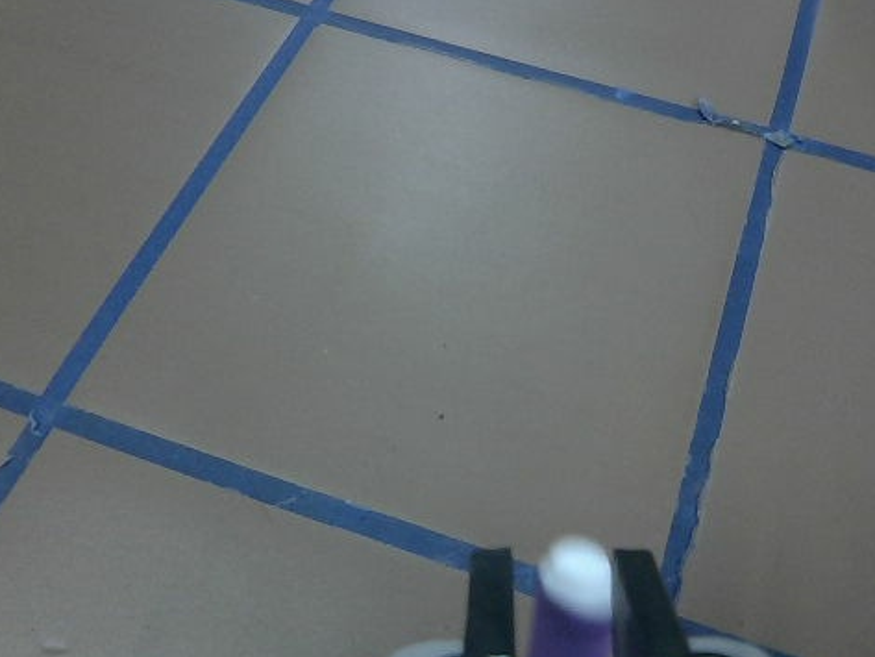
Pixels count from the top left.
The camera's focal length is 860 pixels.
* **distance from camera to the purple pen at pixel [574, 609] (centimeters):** 17
